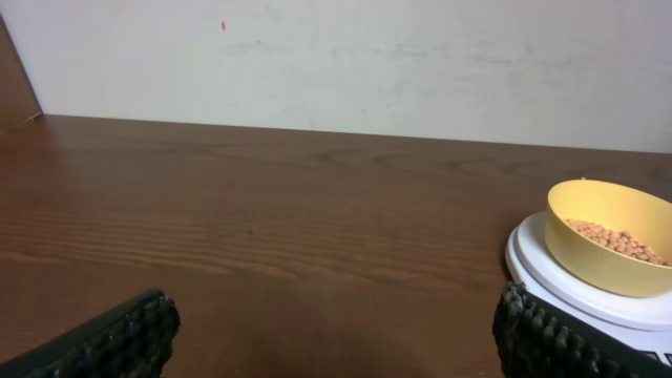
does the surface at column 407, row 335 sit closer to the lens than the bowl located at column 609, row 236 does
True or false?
True
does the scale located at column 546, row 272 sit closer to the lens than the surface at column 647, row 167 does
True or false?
True
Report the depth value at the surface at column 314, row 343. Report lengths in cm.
Roughly 26.1 cm
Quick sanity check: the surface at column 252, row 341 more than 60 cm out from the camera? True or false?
False
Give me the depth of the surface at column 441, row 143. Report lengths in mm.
Roughly 595 mm
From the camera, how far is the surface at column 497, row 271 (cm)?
Roughly 33.8 cm
